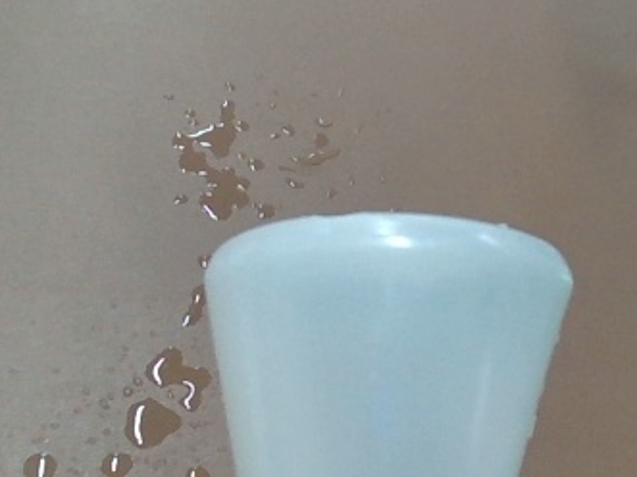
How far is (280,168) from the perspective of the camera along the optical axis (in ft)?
1.537

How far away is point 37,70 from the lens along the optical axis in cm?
47.5

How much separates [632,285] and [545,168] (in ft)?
0.339

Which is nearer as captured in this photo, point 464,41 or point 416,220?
point 416,220

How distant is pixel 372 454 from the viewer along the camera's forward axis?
12.2 centimetres

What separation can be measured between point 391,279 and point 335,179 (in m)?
0.349

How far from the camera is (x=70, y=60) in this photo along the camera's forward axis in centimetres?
48.3

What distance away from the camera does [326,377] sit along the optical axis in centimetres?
12.5

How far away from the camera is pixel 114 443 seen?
0.360 m

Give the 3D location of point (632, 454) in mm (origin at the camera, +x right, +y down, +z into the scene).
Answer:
(181, 125, 402)

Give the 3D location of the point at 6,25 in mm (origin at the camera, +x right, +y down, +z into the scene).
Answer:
(-182, -125, 489)

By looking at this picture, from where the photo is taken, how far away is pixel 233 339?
0.450ft

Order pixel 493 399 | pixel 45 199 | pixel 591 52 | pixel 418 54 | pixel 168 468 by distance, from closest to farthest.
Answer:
pixel 493 399 → pixel 168 468 → pixel 45 199 → pixel 418 54 → pixel 591 52

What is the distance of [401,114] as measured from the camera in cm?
51.3

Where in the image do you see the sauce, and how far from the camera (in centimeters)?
(378, 435), 12.2 centimeters

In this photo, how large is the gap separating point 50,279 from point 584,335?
0.303 m

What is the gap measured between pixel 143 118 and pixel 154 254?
9.5cm

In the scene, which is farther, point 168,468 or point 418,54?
point 418,54
